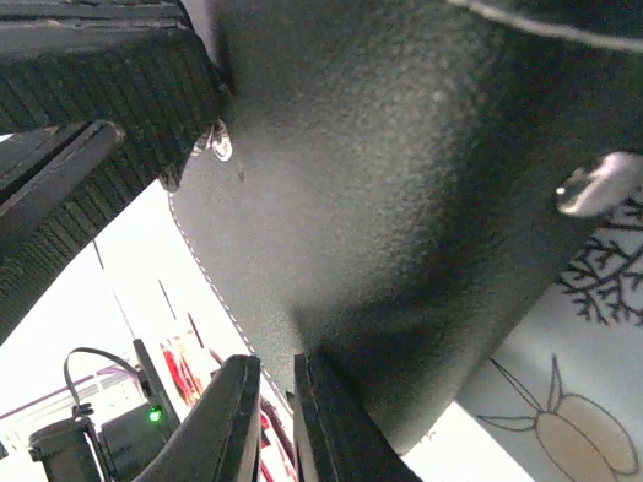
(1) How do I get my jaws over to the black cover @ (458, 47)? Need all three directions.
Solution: 0.5 inches to the right, 2.5 inches up and 1.1 inches back
